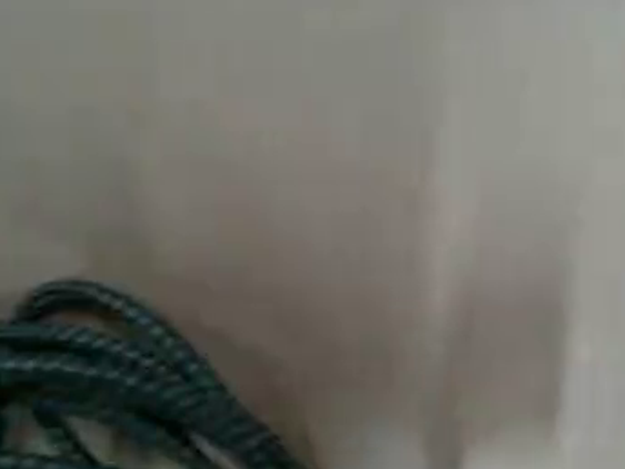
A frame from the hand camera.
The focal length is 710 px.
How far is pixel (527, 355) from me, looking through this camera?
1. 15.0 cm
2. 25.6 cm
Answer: 1.
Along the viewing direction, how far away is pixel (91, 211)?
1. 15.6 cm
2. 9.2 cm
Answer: 1.
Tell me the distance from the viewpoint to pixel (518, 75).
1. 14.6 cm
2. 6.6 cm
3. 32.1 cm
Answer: 1.
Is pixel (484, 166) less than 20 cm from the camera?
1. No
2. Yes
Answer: 2.
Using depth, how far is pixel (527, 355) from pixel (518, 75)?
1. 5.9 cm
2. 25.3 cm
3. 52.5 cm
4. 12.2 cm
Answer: 1.
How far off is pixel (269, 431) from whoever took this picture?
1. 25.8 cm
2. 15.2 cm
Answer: 2.
